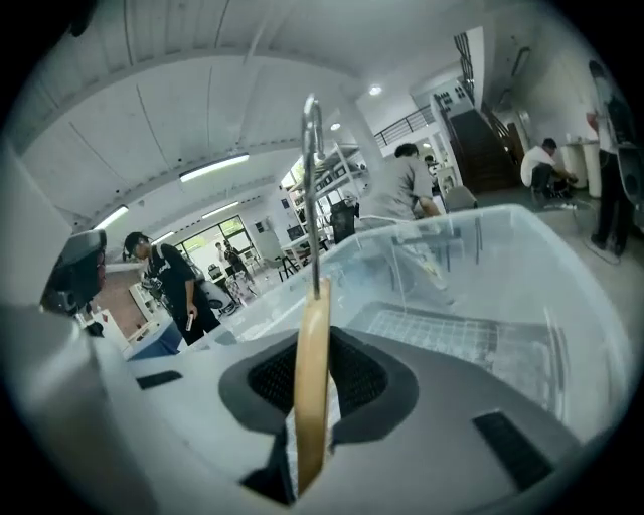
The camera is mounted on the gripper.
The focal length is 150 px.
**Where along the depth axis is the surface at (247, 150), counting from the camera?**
2.41 m

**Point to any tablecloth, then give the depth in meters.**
I can't find the tablecloth in this picture.

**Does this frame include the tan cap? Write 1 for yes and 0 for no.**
0

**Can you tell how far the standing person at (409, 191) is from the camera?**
0.92 m

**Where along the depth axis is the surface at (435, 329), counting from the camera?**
0.34 m

